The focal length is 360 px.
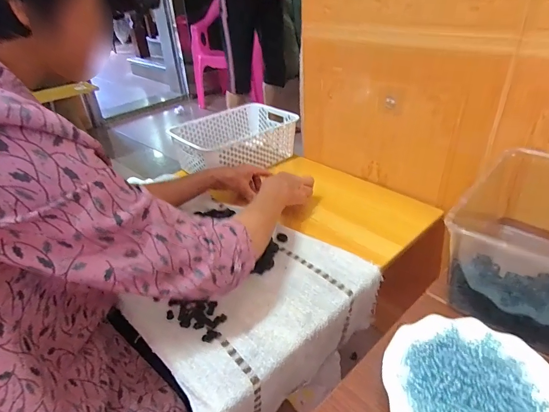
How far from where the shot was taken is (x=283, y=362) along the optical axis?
0.493m

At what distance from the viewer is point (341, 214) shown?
0.996 metres

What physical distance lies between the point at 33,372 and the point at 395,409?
40.2cm

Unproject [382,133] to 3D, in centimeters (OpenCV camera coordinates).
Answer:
(24.3, -16.3, 81.4)

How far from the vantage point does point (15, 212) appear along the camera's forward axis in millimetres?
325

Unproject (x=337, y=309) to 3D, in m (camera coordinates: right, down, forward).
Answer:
(0.096, 0.160, 0.557)

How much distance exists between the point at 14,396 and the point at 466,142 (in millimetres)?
778

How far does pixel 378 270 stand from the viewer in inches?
24.47

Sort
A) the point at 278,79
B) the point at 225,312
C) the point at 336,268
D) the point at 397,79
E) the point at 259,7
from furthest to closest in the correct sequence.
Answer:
the point at 278,79
the point at 259,7
the point at 397,79
the point at 336,268
the point at 225,312

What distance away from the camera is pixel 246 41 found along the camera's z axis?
1.859 meters

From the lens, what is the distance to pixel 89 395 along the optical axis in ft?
1.587

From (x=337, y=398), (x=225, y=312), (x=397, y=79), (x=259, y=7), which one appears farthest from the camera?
(x=259, y=7)

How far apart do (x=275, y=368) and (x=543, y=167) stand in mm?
537

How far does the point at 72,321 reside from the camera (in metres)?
0.475

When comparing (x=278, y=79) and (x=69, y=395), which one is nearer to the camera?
(x=69, y=395)

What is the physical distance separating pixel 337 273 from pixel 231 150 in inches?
15.30

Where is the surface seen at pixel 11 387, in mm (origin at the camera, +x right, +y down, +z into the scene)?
(-285, 197, 392)

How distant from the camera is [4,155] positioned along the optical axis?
30.8 cm

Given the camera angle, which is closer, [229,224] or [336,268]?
[229,224]

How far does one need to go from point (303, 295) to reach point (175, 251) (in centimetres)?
24.6

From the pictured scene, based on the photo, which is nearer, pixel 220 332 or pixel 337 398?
pixel 337 398

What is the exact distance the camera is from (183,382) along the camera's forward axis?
0.472m

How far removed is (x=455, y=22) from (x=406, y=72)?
12.1cm
